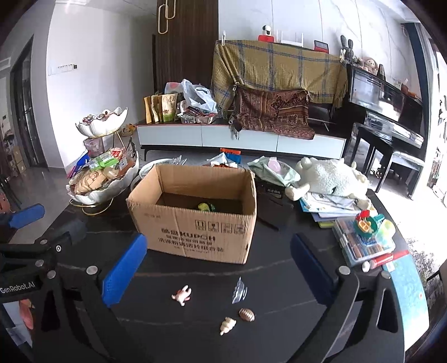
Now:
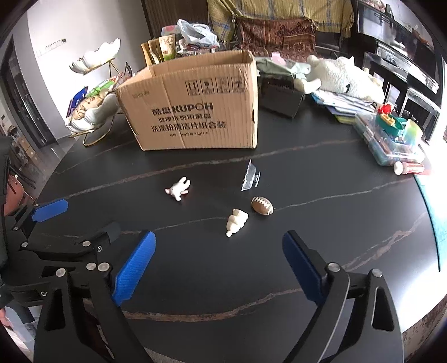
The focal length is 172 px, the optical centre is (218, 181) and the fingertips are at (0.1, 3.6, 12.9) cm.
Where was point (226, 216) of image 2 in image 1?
[220, 322]
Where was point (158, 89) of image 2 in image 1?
[169, 218]
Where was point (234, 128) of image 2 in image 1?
[230, 253]
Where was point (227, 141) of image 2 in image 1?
[222, 259]
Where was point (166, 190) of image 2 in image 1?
[172, 296]
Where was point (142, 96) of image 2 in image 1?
[153, 217]
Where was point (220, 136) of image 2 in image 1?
[217, 255]
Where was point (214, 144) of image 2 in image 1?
[211, 258]
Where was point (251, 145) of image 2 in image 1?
[241, 262]
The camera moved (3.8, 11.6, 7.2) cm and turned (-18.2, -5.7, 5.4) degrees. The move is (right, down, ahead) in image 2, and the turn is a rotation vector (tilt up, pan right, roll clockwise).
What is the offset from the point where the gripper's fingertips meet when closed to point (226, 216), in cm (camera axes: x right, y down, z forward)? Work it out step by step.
Same point in image 1: (220, 322)
Lens distortion: too large to triangulate
Depth ~ 22.7 cm
Right of the camera = (x - centre x) * depth / focal length = (226 - 218) * 22.7 / 172 = 1.1 cm
Down from the camera = (y - centre y) * depth / focal length = (216 - 181) * 22.7 / 172 = 4.6 cm
Offset = (right, down, depth) - fingertips = (1.1, 4.6, 22.7) - (0.1, 3.6, 12.9) = (1.0, 1.0, 9.8) cm
Between the fingers? no
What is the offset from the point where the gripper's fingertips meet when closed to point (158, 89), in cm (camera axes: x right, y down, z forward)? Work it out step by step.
Same point in image 1: (169, 218)
Lens distortion: too large to triangulate
Depth ~ 22.2 cm
Right of the camera ~ -9.2 cm
Down from the camera ~ -14.0 cm
Offset = (right, down, depth) - fingertips = (-9.2, -14.0, 22.2) - (0.1, 3.6, 12.9) = (-9.3, -17.6, 9.3) cm
Between the fingers? no
